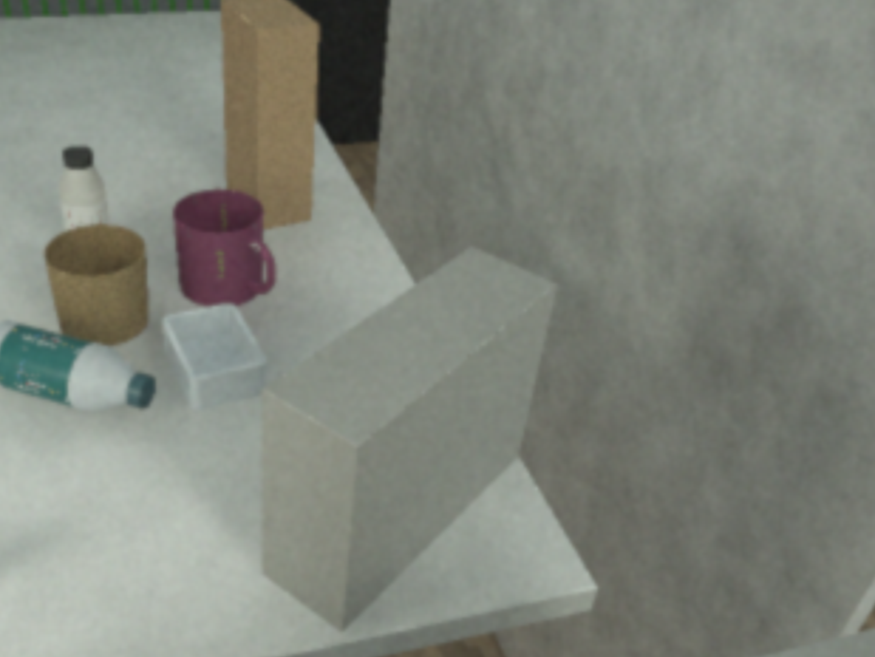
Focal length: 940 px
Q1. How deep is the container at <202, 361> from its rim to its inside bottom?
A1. approx. 0.030m

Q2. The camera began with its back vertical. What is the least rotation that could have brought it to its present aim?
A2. approx. 36 degrees

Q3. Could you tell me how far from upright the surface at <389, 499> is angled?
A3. approx. 0 degrees

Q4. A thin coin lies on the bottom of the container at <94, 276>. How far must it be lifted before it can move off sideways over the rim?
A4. approx. 0.081m

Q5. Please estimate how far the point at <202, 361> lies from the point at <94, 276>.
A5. approx. 0.125m

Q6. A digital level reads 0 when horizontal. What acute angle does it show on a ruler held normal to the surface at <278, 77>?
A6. approx. 0 degrees

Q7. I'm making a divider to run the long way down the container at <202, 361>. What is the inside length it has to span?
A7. approx. 0.090m

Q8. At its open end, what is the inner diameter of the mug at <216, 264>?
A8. approx. 0.088m

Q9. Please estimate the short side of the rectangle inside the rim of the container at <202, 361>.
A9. approx. 0.062m

